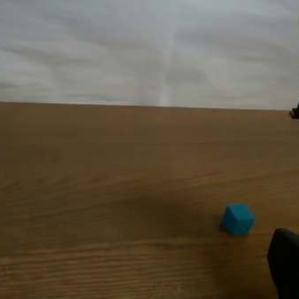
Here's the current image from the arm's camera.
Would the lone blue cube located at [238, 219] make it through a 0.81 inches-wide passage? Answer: nope
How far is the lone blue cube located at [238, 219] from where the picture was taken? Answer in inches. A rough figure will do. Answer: Estimated at 13 inches.
